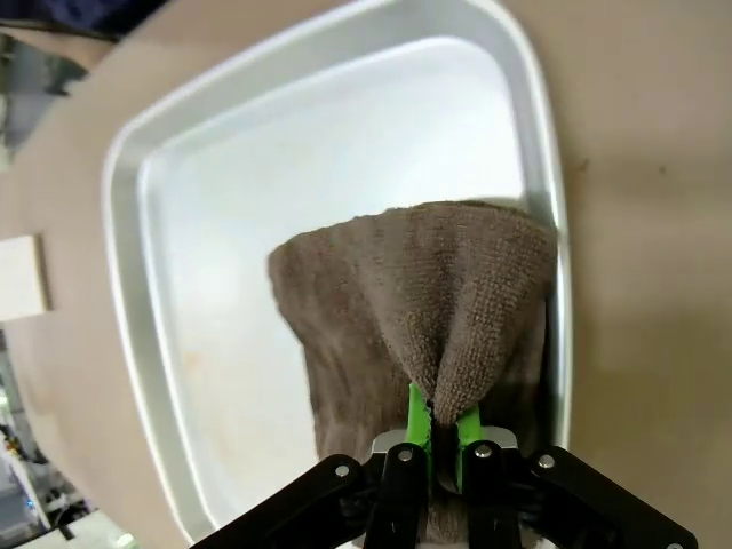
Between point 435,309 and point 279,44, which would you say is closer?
point 435,309

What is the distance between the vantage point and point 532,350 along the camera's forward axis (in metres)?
0.132

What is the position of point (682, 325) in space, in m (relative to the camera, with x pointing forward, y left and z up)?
(0.127, -0.125, -0.015)

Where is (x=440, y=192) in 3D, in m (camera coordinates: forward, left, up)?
(0.171, -0.034, 0.040)

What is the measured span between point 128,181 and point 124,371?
0.590ft

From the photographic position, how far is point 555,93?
0.455 feet

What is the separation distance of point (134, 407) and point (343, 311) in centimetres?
29.8

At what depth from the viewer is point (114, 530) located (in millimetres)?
669

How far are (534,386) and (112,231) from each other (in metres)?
0.290

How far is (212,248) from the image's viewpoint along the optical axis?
24.9 cm

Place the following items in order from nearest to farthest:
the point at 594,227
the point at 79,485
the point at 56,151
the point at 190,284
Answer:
the point at 594,227
the point at 190,284
the point at 56,151
the point at 79,485

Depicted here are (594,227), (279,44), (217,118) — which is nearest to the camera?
(594,227)

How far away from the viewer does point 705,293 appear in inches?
4.75

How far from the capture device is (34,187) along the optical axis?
433 millimetres

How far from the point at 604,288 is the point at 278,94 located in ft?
0.602

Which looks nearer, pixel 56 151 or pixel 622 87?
pixel 622 87

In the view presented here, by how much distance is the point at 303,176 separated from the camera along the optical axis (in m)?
0.205

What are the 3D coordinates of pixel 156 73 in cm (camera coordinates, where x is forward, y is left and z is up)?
(25.8, 15.2, 15.9)

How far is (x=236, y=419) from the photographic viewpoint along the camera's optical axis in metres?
0.266

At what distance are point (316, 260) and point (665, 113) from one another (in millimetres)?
152

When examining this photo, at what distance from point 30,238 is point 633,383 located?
626mm

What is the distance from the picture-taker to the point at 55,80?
1.397 meters

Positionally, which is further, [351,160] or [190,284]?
[190,284]
